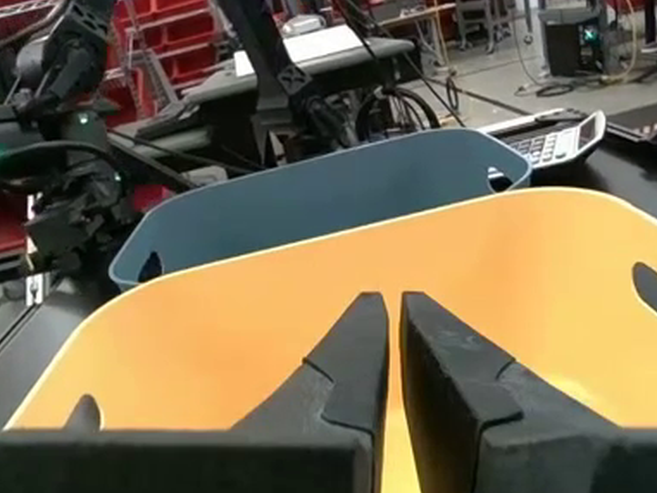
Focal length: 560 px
Seen from the wrist camera, the yellow bin at (x=180, y=355) is offset from the fingertips by 9.4 centimetres left.
Ignoring sideways offset, the yellow bin at (x=180, y=355) is ahead of the fingertips along the gripper's axis by 16.4 centimetres.
